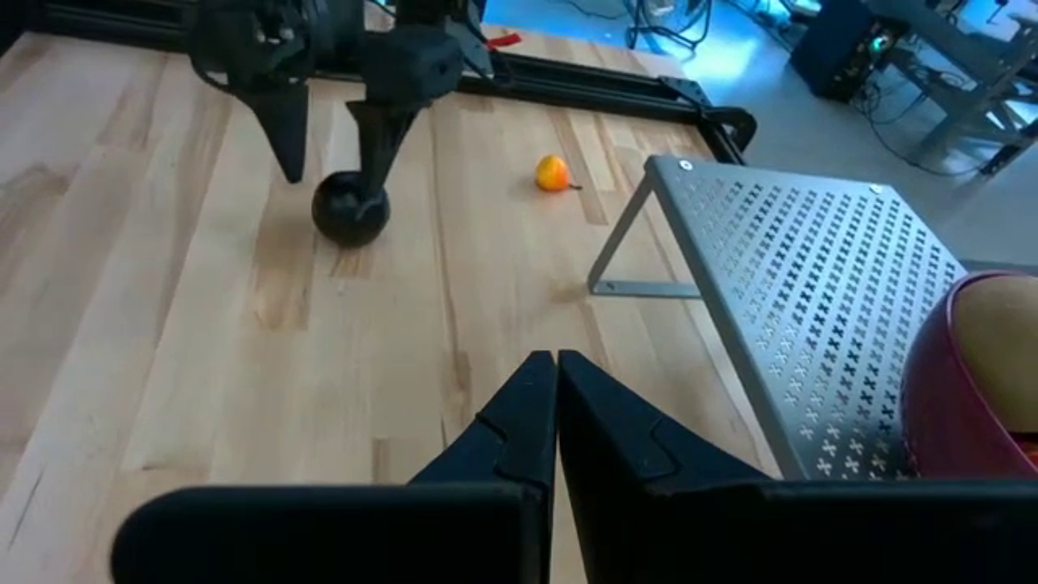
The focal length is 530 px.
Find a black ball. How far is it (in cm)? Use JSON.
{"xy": [351, 219], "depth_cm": 39.2}
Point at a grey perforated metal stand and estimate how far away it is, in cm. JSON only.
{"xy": [823, 268], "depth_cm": 32.3}
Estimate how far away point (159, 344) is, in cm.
32.9
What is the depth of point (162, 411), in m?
0.304
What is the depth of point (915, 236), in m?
0.374
